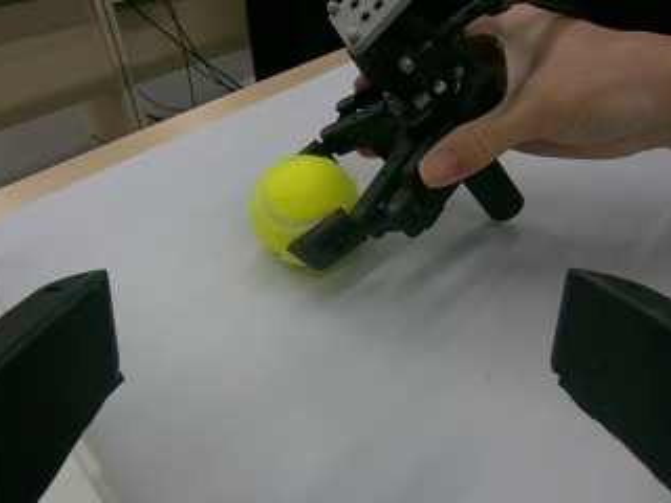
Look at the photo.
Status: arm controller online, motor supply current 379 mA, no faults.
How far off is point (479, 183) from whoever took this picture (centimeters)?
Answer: The depth at point (479, 183) is 28.5 centimeters.
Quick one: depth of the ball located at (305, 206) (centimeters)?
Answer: The z-distance from the camera to the ball located at (305, 206) is 24.9 centimeters.
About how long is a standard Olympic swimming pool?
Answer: A standard Olympic swimming pool is 50 metres long.
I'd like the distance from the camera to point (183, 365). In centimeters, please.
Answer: From where the picture was taken, point (183, 365) is about 23.1 centimeters away.
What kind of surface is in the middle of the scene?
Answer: It is a smooth white tabletop with a light wood-coloured edge.
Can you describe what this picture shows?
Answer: A person's hand holds a black mechanical gripper around a yellow tennis ball on a white tabletop, with two dark gripper fingers at the left and right edges of the view.
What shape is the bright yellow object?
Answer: It is round, like a sphere.
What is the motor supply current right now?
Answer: 379 mA
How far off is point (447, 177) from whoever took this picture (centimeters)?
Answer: The distance between the lens and point (447, 177) is 21.2 centimeters.
